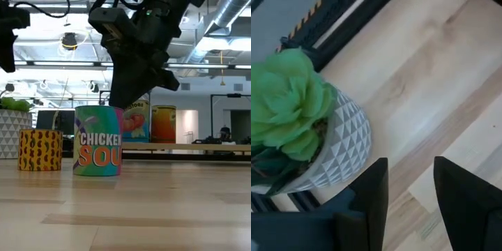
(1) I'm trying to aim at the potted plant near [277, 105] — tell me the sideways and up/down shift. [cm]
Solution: left 10.4 cm; up 1.0 cm
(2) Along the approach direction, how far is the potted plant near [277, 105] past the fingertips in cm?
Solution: ~8.5 cm
